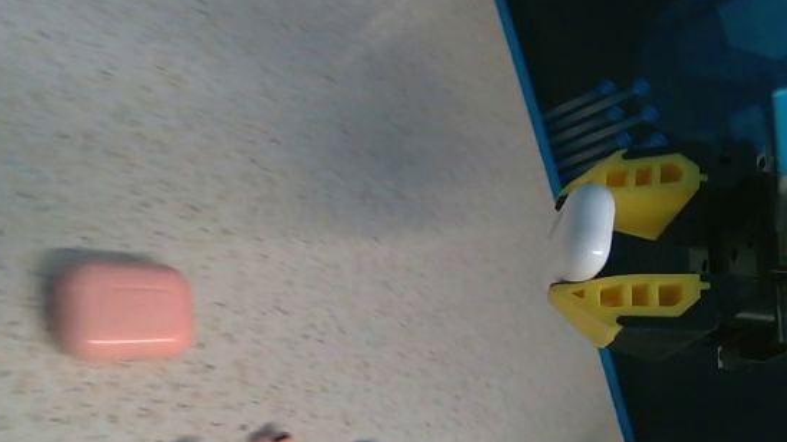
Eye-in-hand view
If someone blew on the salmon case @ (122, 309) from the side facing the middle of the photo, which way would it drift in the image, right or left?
left
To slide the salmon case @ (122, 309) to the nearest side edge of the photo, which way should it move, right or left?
left
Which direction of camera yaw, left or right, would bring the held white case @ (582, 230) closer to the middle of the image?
right
